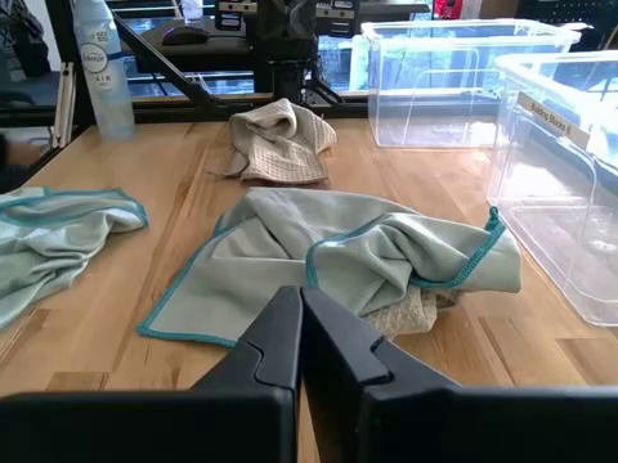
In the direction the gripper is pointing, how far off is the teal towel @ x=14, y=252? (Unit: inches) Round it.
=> 10
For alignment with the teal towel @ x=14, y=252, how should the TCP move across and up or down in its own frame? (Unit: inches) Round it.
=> 9 left / 4 down
